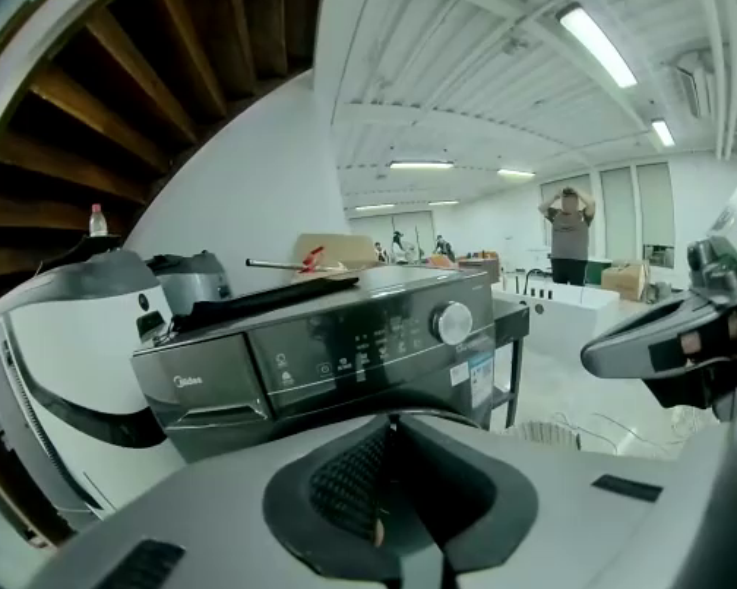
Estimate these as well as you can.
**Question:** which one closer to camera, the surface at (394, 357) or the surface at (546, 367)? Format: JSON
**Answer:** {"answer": "surface at (394, 357)"}

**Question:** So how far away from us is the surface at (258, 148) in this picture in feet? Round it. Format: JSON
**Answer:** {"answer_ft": 5}

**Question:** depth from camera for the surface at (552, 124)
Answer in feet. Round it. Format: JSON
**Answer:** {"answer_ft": 8}

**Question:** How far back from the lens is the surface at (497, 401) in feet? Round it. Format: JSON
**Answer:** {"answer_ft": 3}

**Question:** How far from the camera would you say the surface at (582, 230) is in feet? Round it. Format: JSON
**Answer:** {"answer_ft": 6}

